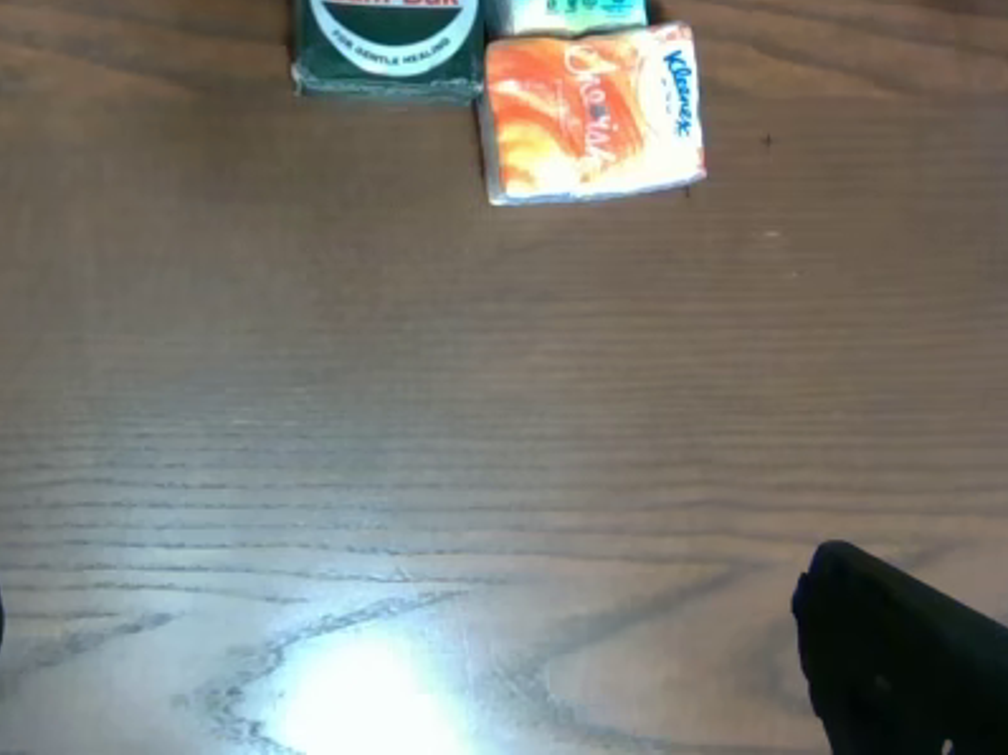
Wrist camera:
will need to grip the orange tissue packet, how wide is it Answer: approximately 7.3 centimeters
what is distance of the green Zam-Buk box to the camera Answer: approximately 27.0 centimeters
Compute the depth of the orange tissue packet in camera coordinates. Answer: approximately 27.2 centimeters
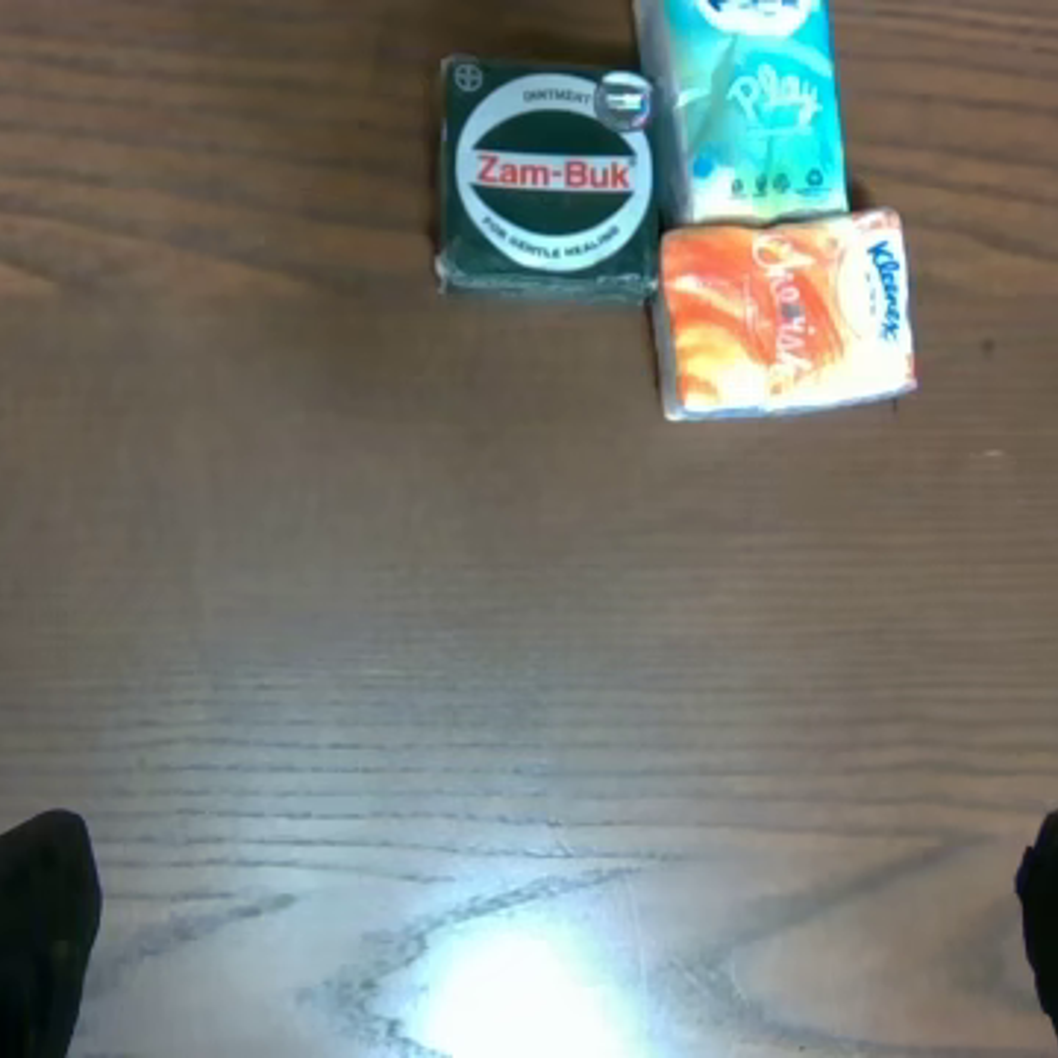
will need to grip the green Zam-Buk box, how wide is it Answer: approximately 6.0 centimeters
what is distance of the teal packet @ (739, 54) to the camera Answer: approximately 26.7 centimeters
Compute the depth of the orange tissue packet @ (786, 298) in camera coordinates. Answer: approximately 27.2 centimeters
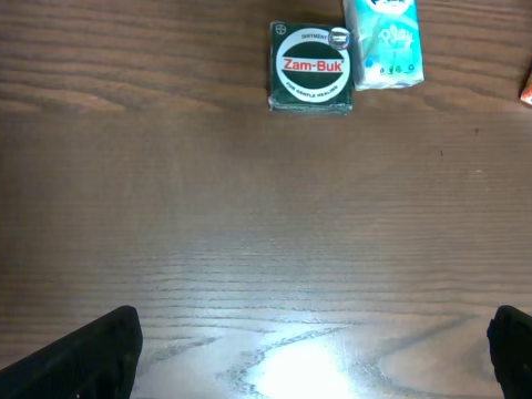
what is distance of the green Zam-Buk box to the camera Answer: approximately 27.0 centimeters
Compute the depth of the teal packet @ (382, 20) in camera coordinates. Answer: approximately 26.7 centimeters
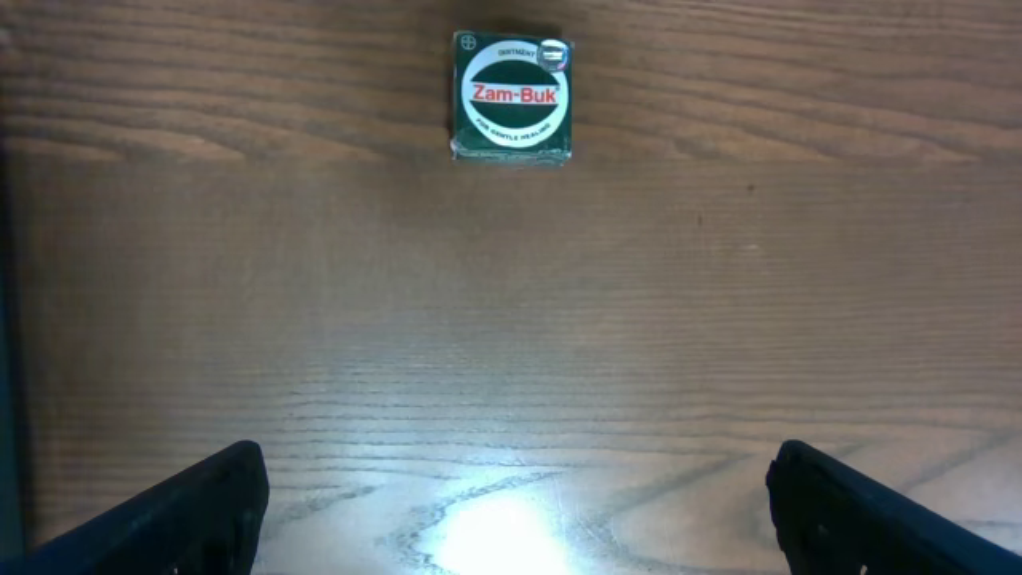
what is distance of the green Zam-Buk box to the camera Answer: approximately 27.0 centimeters
